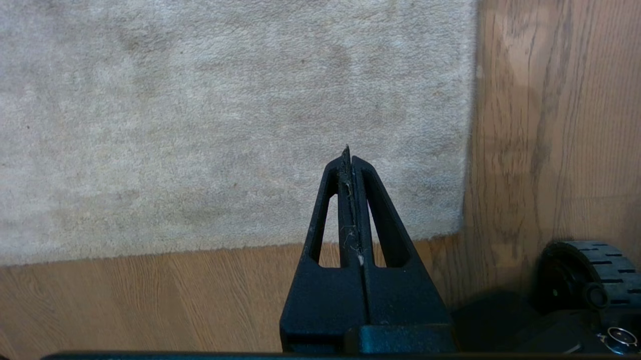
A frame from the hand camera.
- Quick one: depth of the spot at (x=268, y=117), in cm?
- 45.4 centimetres
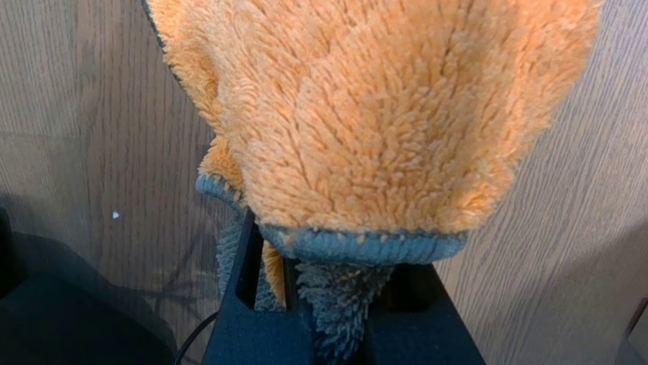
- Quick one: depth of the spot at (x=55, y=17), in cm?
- 40.0 centimetres
